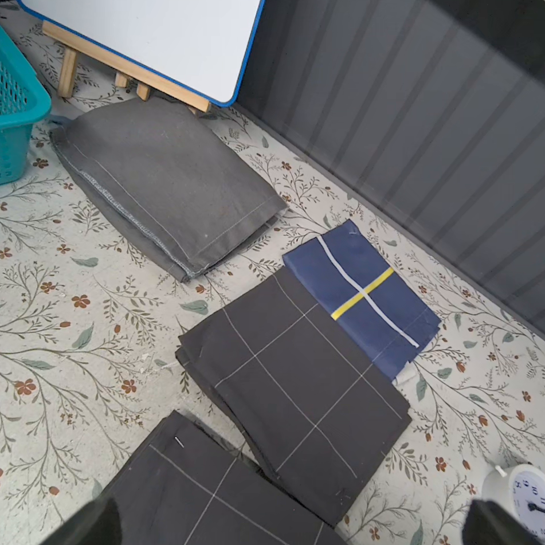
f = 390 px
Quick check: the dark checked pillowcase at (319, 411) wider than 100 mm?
Yes

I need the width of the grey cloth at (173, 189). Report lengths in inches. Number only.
7.1

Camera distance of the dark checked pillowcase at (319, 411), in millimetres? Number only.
425

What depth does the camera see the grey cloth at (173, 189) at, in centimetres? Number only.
48.7

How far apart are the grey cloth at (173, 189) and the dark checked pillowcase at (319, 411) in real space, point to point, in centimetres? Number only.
31.0

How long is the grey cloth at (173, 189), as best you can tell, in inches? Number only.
10.1

